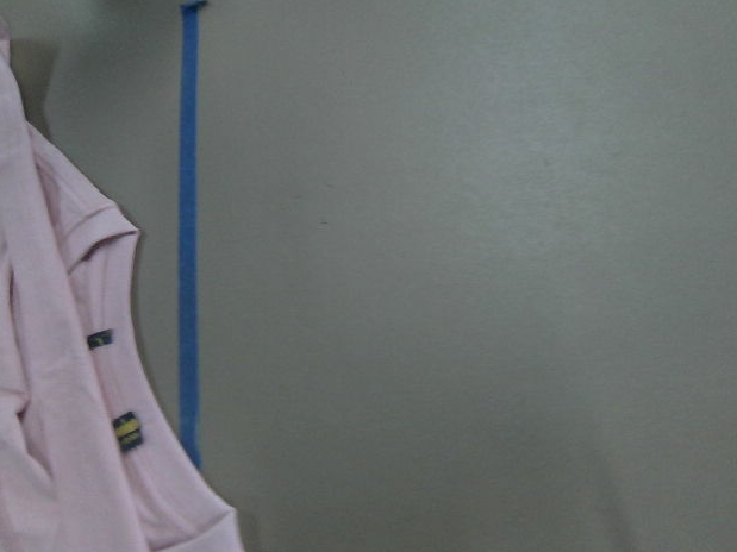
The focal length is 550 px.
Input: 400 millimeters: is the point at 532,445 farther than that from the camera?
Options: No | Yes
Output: No
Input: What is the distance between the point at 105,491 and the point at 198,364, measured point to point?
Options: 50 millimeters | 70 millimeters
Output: 70 millimeters
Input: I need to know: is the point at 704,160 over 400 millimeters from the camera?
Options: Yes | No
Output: No
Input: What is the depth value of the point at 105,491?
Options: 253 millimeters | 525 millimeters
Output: 253 millimeters
